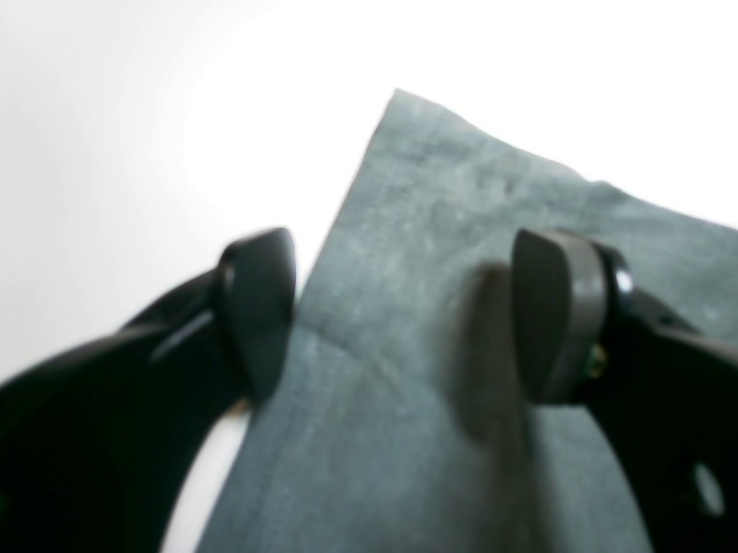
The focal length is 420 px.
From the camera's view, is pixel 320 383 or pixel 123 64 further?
pixel 123 64

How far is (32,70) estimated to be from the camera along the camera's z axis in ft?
0.460

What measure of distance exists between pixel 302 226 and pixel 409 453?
7.1cm

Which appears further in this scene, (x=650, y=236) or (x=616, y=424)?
(x=650, y=236)

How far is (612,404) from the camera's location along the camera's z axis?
76 millimetres

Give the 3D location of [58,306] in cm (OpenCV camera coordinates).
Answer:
(-8.4, 0.8, 12.1)

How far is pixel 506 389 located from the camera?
0.361 feet

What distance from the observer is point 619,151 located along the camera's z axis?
0.452ft

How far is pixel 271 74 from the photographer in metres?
0.142

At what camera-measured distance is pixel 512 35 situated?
14.9 centimetres

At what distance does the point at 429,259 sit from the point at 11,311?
11.5cm

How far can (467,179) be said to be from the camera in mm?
134

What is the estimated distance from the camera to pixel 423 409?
0.111 m

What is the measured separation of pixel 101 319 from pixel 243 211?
0.048 m

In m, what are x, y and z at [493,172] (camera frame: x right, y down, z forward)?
(0.041, -0.034, 0.134)

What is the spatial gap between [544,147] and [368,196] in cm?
6.3

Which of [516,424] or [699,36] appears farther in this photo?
[699,36]

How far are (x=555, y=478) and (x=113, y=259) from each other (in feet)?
0.454

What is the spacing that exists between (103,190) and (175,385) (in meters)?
0.084

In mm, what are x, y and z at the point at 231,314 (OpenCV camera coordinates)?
(-26, 7, 82)

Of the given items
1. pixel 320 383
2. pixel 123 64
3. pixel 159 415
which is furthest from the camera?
pixel 123 64

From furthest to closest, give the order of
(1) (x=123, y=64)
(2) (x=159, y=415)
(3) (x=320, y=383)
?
1. (1) (x=123, y=64)
2. (3) (x=320, y=383)
3. (2) (x=159, y=415)

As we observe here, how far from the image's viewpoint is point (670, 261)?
0.413ft
